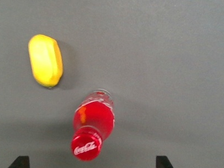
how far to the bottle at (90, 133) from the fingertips Looks like 0.032 meters.
